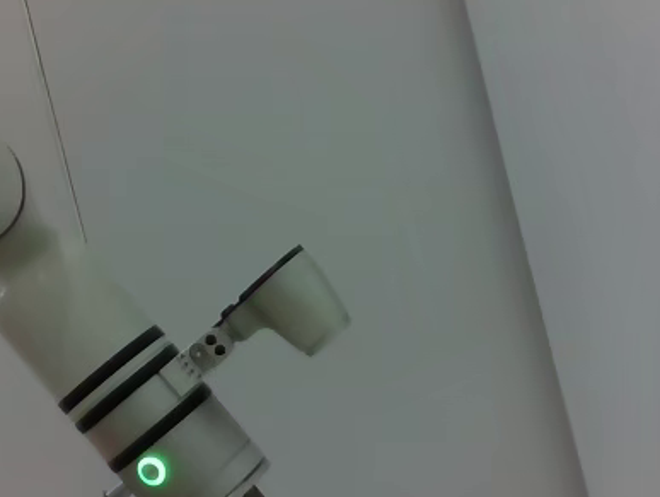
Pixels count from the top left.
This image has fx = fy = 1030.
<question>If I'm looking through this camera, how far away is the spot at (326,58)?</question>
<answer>It's about 0.942 meters away.</answer>
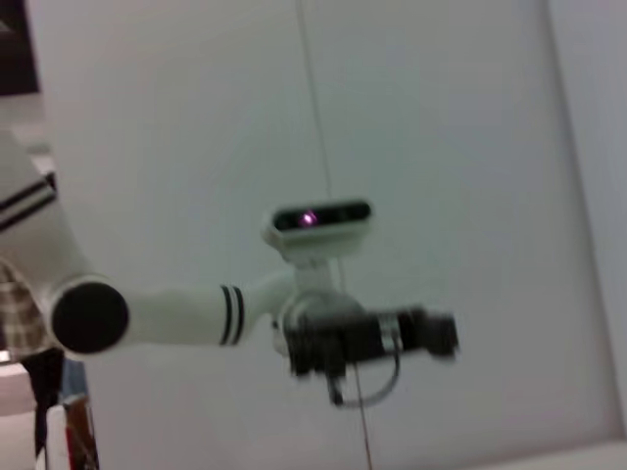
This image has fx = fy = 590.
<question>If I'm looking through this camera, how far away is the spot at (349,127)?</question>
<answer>It's about 0.908 meters away.</answer>
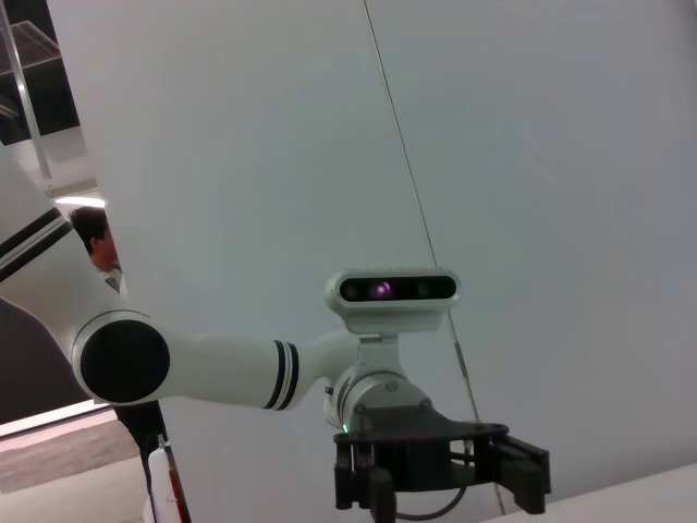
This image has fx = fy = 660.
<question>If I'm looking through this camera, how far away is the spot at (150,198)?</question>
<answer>It's about 0.861 meters away.</answer>
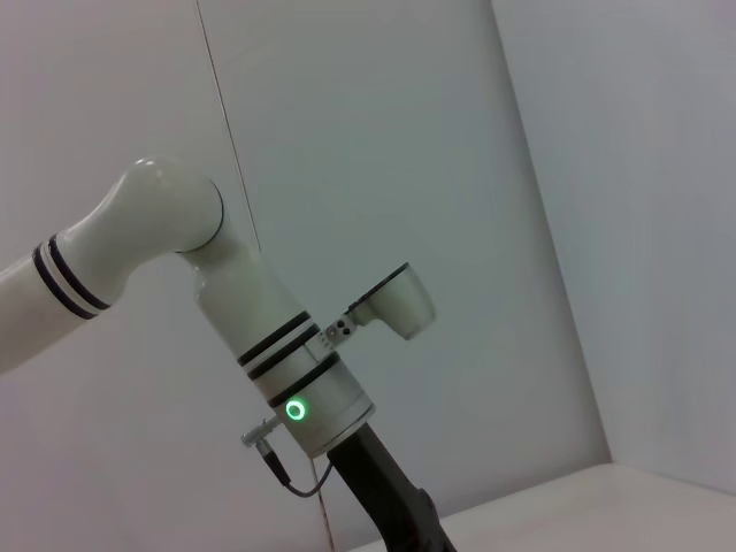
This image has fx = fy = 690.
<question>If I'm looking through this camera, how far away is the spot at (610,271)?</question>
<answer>It's about 0.836 meters away.</answer>
